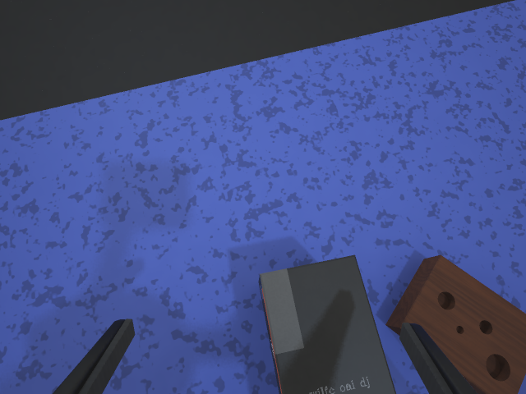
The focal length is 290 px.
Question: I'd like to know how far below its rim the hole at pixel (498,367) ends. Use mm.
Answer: 7 mm.

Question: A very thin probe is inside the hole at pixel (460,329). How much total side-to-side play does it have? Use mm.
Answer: 4 mm.

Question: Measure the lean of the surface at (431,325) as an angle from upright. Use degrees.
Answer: 90 degrees.

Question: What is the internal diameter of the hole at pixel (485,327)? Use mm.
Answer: 7 mm.

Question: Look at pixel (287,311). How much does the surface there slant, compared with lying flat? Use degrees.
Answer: 0 degrees.

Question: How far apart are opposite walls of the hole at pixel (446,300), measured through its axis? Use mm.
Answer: 10 mm.

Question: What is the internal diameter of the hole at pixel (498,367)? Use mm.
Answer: 13 mm.

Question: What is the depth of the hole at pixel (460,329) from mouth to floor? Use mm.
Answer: 3 mm.

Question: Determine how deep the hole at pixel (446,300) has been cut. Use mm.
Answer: 6 mm.

